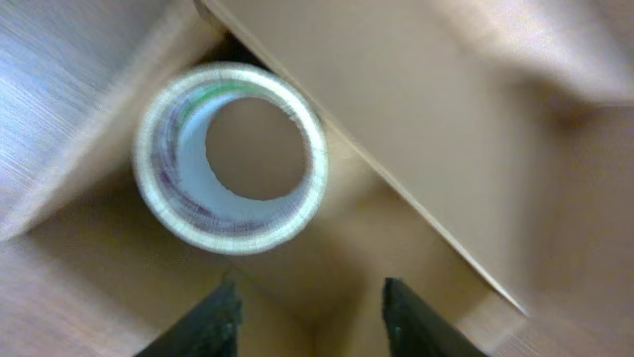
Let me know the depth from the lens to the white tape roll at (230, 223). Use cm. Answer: approx. 19.4 centimeters
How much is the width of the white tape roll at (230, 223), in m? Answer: approx. 0.095 meters
